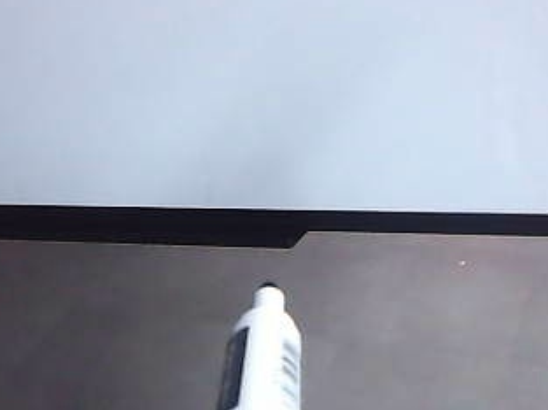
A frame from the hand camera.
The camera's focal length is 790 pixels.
Input: Guess how far point (x=309, y=51) is from the lens. [cm] Roughly is fine.
Output: 48 cm
Input: Give me the direct distance from point (x=309, y=51) to point (x=147, y=186). [cm] Roughly is fine.
Output: 16 cm
Input: Need the camera-distance difference: point (x=492, y=256) minus point (x=506, y=111). [cm] Roughly is fine.
Output: 109 cm
Input: Quick one: depth of point (x=389, y=27) in cm? Roughly is fine.
Output: 46 cm
Input: Please determine how far apart point (x=506, y=111) and point (x=492, y=256) are. [cm] Roughly is fine.
Output: 114 cm
Input: Work out whether point (x=147, y=186) or point (x=545, y=109) is the more distant one.
Output: point (x=147, y=186)
